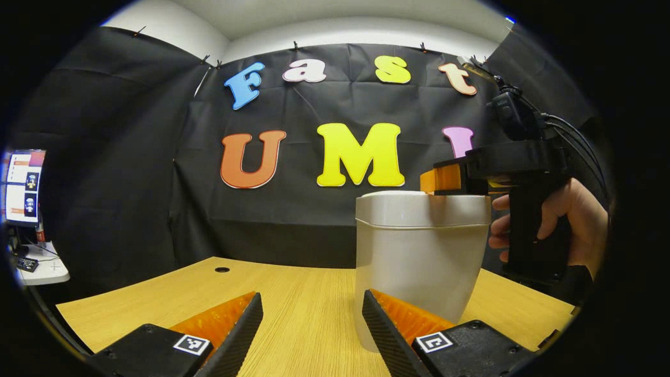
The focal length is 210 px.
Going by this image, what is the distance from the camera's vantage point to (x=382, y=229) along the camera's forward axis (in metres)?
0.229

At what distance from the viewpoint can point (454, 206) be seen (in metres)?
0.215

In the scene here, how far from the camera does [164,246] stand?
2.038ft

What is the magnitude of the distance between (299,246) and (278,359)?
0.496 m

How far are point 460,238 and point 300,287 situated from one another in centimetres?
42.7

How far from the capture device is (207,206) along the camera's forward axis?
0.729m

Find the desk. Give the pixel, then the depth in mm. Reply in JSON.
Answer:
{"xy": [291, 346], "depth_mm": 228}

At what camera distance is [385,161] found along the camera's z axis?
755mm

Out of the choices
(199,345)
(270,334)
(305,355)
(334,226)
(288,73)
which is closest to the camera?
(199,345)

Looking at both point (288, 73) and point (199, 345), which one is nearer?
point (199, 345)

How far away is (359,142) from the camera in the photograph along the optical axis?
31.00 inches

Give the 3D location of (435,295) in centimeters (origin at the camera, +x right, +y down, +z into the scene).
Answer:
(13.6, 15.2, 21.1)

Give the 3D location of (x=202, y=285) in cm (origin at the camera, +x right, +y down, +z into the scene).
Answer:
(-34.4, 28.3, 39.7)

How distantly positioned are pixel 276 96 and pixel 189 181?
57.7cm

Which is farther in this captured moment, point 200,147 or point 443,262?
point 200,147

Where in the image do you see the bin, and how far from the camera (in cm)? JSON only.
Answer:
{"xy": [421, 256], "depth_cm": 21.4}

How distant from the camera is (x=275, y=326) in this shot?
28.2cm

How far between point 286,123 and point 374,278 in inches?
30.53

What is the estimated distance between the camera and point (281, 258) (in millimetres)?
677
